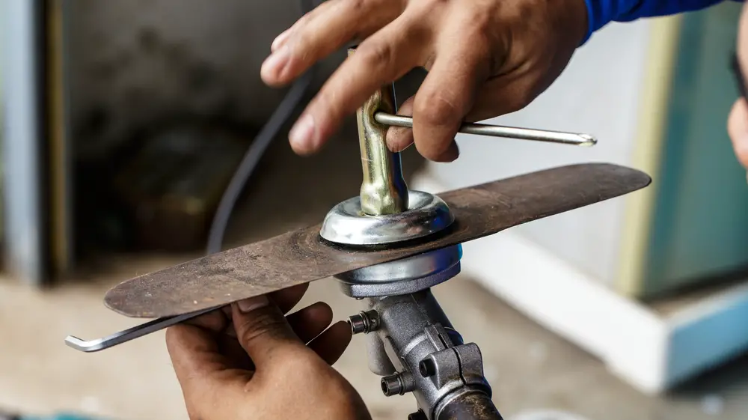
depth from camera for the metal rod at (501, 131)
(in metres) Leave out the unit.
0.578

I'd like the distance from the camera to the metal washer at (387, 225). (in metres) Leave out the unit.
0.610

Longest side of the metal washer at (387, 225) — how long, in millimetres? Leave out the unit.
75

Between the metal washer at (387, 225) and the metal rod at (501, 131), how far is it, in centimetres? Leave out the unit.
8.4

